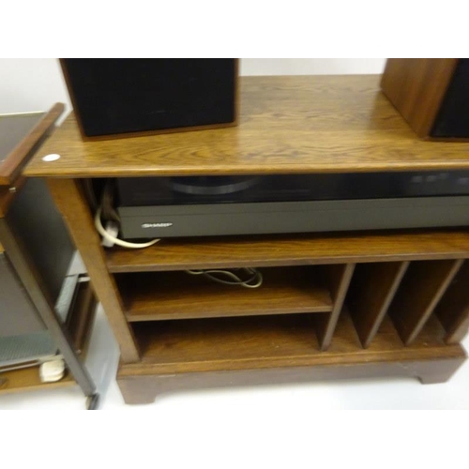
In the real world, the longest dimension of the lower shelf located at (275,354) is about 0.83 m.
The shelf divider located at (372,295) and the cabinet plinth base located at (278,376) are 0.31 m apart.
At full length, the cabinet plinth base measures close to 0.84 m.
